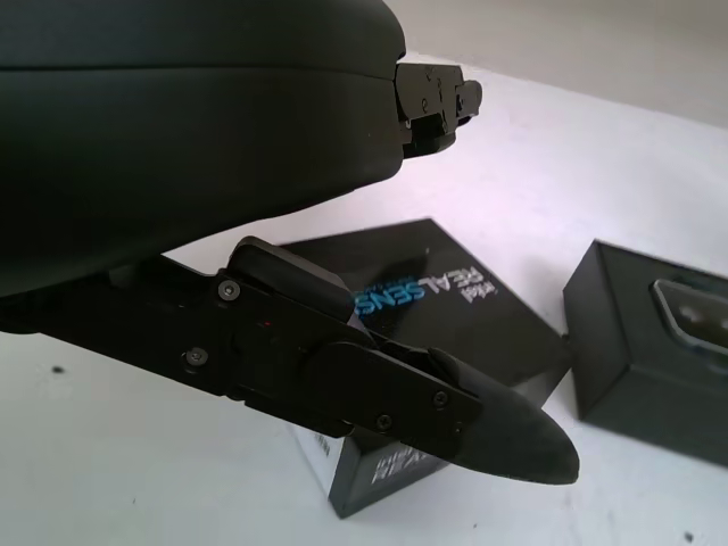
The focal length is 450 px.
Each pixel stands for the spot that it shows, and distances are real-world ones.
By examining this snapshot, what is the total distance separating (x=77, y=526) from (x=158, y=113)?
0.130m

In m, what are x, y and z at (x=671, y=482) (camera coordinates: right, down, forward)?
(0.115, 0.080, 0.164)

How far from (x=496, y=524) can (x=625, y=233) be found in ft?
0.743

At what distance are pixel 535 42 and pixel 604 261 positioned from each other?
43.5 centimetres

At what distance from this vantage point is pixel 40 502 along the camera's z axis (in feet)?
0.419

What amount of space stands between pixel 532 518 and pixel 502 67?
1.778 ft

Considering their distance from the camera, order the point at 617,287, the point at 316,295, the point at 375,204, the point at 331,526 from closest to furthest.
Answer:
the point at 316,295 < the point at 331,526 < the point at 617,287 < the point at 375,204

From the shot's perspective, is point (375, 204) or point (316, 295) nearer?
point (316, 295)

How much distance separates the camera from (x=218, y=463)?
143mm

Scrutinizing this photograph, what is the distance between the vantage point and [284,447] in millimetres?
151

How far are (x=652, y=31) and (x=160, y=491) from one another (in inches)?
25.06

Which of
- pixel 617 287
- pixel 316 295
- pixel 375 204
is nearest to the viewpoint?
pixel 316 295

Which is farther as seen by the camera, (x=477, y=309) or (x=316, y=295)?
(x=477, y=309)

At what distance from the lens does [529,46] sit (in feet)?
1.757

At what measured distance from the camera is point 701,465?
0.563 feet

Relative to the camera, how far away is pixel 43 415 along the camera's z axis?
0.145 m

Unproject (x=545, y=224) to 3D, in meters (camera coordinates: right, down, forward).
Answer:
(0.117, -0.029, 0.285)

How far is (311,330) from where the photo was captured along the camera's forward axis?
0.078 m

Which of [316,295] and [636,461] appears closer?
[316,295]

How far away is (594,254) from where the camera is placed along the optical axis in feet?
0.692

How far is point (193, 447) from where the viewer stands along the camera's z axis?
0.478 ft

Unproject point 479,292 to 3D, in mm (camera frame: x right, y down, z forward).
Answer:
(42, 8, 160)

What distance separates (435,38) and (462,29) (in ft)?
0.111
